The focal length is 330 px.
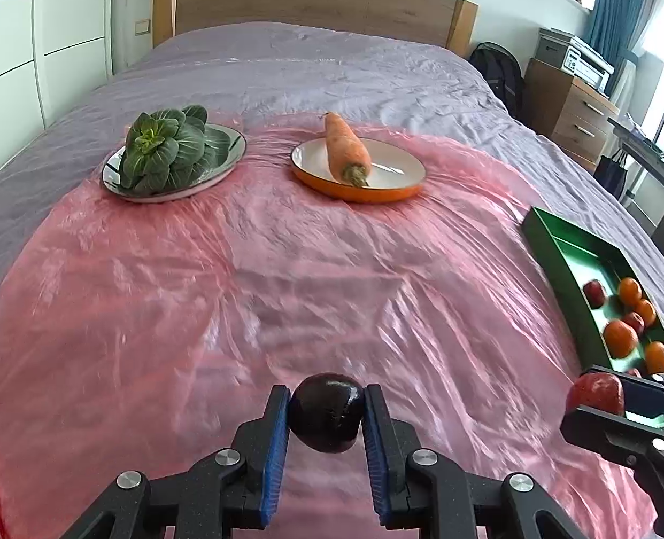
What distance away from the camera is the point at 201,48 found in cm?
94.1

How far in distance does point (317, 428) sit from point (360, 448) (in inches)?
3.34

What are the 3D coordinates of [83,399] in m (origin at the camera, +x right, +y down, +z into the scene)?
(-0.158, 0.077, 0.151)

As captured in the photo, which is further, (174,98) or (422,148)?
(174,98)

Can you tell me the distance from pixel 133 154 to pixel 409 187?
0.311 meters

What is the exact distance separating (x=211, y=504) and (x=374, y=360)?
0.551 feet

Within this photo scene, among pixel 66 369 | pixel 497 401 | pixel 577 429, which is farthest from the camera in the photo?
pixel 497 401

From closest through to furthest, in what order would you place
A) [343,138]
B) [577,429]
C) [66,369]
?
1. [577,429]
2. [66,369]
3. [343,138]

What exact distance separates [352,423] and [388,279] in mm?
167

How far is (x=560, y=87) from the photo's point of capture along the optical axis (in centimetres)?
122.9

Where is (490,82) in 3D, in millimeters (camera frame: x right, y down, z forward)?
(797, -976, 1332)

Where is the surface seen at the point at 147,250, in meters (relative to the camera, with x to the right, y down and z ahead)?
(-0.154, -0.020, 0.245)

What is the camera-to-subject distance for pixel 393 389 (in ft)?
0.650

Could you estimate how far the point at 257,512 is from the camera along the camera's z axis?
5.8cm

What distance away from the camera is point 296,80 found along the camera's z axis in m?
0.713

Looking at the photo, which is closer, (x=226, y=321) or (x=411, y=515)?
(x=411, y=515)

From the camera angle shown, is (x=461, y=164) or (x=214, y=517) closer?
(x=214, y=517)

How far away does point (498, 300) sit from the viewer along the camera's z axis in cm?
26.1

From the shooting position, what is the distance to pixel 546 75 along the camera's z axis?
131.2cm

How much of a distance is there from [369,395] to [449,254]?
0.201 metres

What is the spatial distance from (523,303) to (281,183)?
0.915ft

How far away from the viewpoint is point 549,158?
711 millimetres

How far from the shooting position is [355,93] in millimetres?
697
